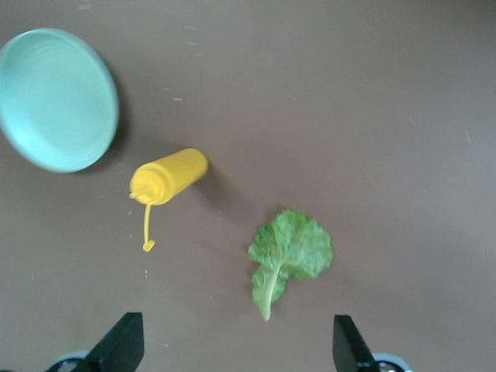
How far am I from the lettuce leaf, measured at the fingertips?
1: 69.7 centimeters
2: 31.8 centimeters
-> 2: 31.8 centimeters
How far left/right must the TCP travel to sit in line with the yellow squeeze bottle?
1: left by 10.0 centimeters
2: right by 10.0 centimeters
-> 1: left by 10.0 centimeters
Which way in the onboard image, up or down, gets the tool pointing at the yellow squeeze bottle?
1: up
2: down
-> 1: up
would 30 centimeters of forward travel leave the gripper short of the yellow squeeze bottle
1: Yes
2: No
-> 2: No
